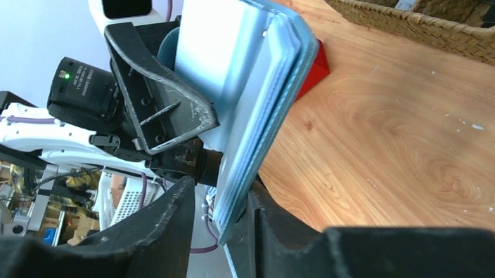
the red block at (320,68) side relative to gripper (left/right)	right
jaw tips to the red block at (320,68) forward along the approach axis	26 cm
